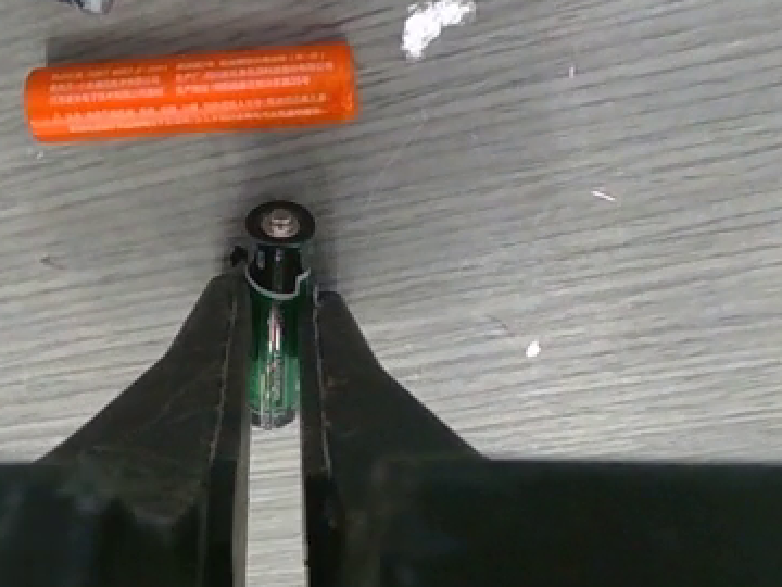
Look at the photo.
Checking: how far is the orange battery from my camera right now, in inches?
~4.6 inches.
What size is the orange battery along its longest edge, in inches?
~1.7 inches.
